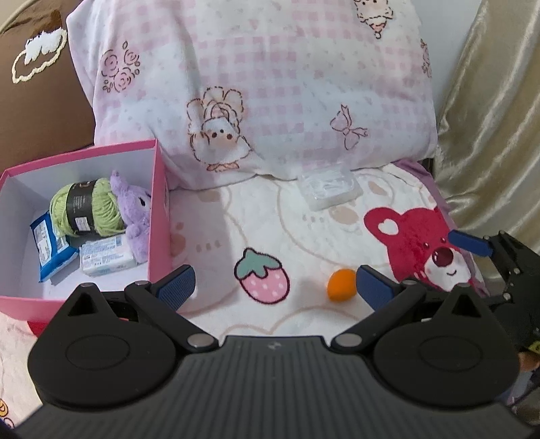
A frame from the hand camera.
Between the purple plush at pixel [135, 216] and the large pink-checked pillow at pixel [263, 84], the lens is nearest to the purple plush.
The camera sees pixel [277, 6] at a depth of 0.287 meters.
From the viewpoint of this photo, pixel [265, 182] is 0.404 meters away.
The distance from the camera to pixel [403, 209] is 0.405 meters.
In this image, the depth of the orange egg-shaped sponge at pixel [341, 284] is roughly 0.290 meters.
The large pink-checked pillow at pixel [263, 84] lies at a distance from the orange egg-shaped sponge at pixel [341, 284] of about 0.295 meters.
